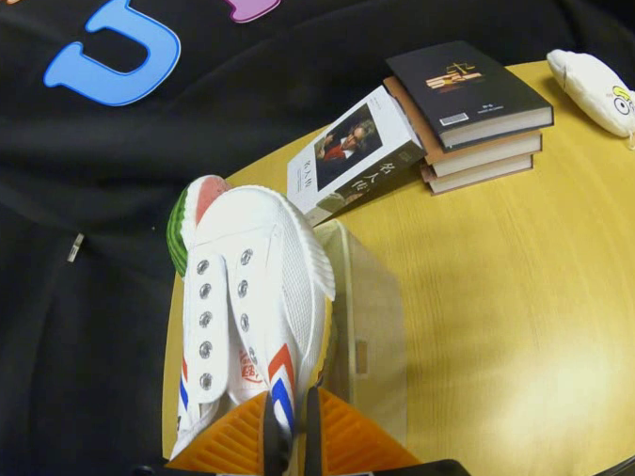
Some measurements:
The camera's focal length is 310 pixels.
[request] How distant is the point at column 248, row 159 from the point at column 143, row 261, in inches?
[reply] roughly 22.8 in
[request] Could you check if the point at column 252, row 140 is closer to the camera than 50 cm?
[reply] nope
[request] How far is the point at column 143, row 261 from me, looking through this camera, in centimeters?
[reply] roughly 99.1 cm
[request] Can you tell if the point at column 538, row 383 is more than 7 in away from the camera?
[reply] yep
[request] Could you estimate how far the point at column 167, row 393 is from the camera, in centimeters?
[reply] roughly 58.8 cm
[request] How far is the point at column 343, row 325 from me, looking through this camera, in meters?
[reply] roughly 0.230 m
